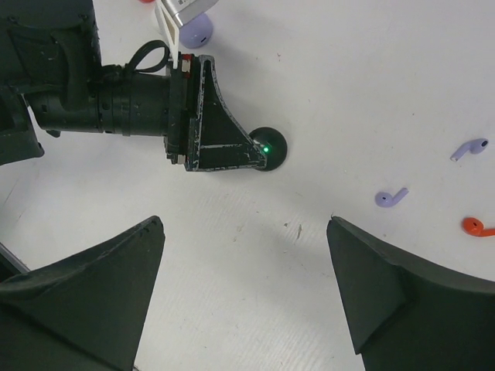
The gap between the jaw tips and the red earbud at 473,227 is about 248 millimeters.
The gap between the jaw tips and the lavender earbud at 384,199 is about 211 millimeters.
